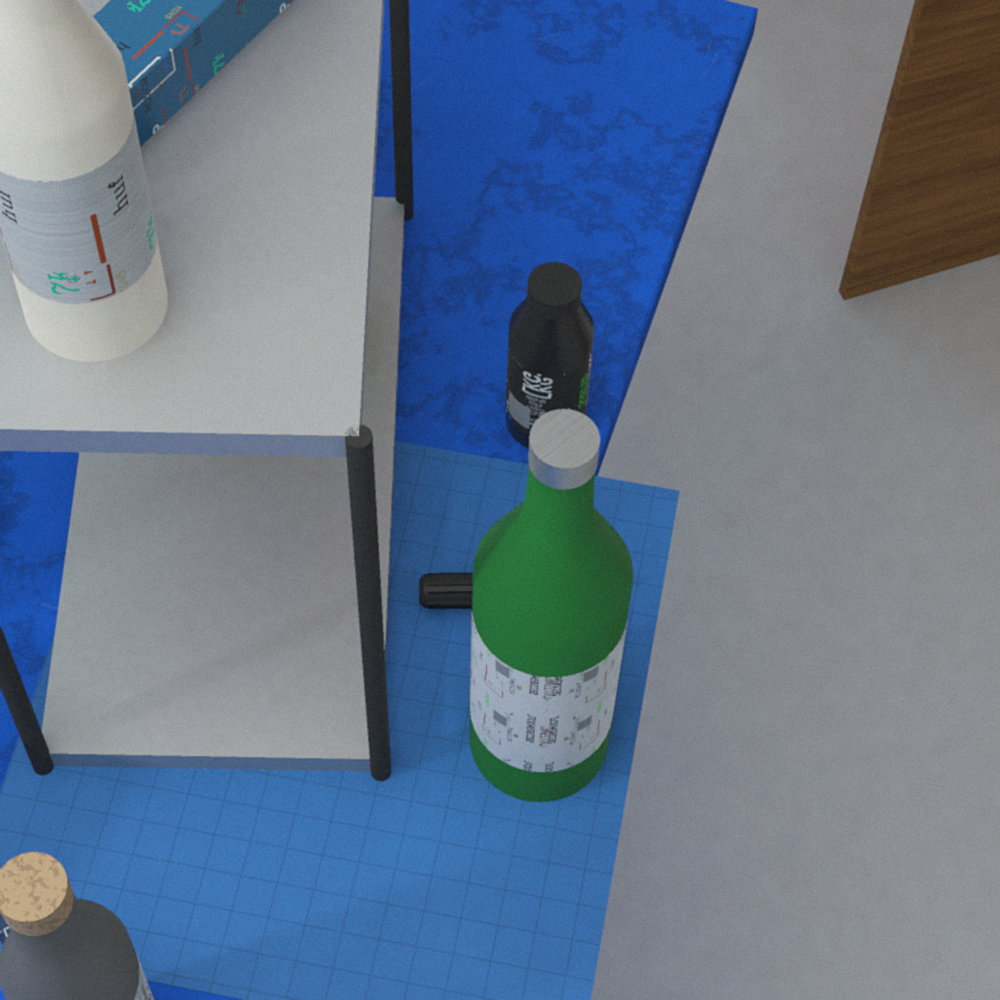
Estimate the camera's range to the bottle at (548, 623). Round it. 3 ft
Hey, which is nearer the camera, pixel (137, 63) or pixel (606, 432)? pixel (137, 63)
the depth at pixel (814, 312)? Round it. 8 ft
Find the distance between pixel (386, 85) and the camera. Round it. 5 ft
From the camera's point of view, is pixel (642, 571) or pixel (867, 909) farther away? pixel (867, 909)
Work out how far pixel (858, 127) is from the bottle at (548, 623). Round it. 5 ft
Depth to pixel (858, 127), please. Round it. 8 ft
